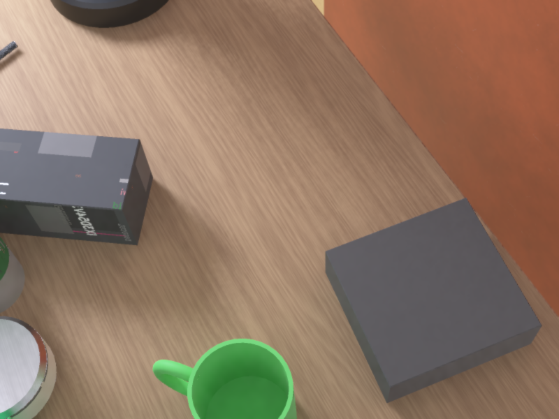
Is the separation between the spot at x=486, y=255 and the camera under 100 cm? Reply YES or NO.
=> YES
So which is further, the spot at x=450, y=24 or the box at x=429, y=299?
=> That would be the spot at x=450, y=24.
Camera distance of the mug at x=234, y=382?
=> About 65.1 cm.
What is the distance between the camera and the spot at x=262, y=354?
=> Roughly 60.0 cm.
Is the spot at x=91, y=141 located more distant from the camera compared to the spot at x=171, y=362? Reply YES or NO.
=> YES
